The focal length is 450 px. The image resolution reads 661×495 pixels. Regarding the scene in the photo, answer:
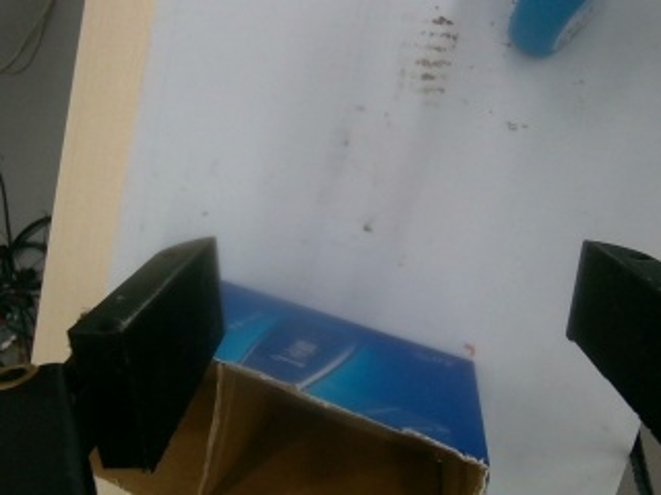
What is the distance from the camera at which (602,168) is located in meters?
0.339

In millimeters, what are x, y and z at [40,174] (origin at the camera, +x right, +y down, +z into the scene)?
(-805, -204, 1278)

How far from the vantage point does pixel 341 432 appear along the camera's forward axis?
39.0cm

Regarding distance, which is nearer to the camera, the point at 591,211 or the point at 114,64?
the point at 591,211

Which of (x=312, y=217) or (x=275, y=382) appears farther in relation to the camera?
(x=312, y=217)

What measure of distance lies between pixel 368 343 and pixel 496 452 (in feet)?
0.498

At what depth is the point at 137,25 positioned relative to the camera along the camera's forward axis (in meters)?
0.449

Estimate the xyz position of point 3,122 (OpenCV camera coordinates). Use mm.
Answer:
(-918, -351, 1295)

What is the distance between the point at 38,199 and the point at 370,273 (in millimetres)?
1248

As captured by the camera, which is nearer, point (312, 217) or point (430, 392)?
point (430, 392)

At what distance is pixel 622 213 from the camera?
13.30 inches

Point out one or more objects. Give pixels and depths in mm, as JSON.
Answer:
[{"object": "bottle", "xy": [546, 23], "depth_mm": 288}, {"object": "box", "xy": [358, 366], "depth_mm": 303}]

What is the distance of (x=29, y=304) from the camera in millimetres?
1316

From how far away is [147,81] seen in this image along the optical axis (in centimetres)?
43.1

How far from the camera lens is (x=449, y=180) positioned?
36.8 cm

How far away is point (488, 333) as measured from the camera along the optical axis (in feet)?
1.214

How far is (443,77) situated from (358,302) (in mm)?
202

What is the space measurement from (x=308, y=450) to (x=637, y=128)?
357 millimetres
